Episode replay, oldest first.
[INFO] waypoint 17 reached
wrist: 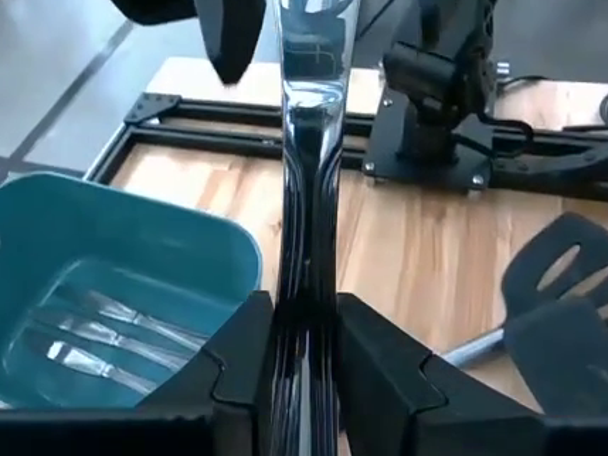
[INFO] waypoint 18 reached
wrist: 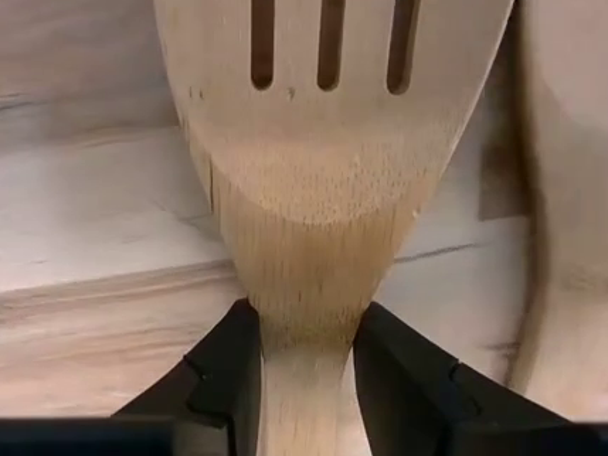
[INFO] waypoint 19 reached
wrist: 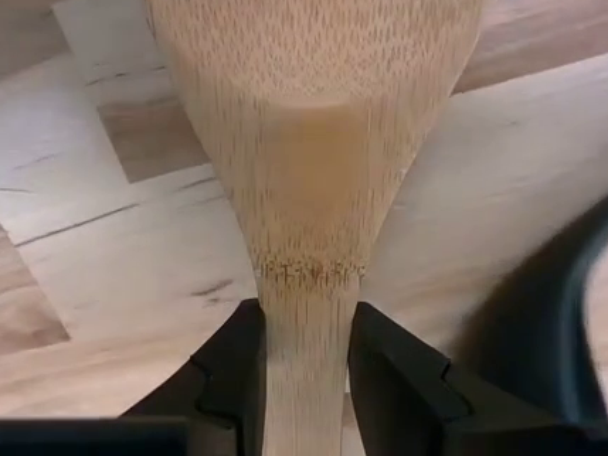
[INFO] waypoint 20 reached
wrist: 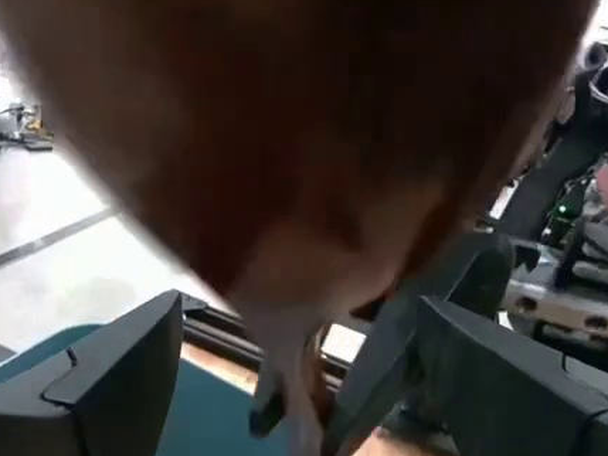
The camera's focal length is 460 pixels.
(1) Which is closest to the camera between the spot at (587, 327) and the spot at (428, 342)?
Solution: the spot at (428, 342)
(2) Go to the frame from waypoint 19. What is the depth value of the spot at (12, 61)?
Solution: 9.9 centimetres
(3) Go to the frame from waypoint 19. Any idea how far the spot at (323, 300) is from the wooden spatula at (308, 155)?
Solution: 3.2 centimetres
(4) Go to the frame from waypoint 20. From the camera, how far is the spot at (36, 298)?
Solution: 183.4 centimetres
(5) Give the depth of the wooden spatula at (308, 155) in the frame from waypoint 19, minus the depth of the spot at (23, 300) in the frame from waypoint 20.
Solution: -170.6 centimetres
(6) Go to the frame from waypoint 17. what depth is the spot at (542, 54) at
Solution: 170.9 centimetres
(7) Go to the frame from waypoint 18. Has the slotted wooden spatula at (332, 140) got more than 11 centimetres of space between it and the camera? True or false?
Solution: false
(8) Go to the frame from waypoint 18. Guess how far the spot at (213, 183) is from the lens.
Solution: 8.2 centimetres
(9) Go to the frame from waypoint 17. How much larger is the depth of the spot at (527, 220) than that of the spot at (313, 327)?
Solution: 36.5 centimetres
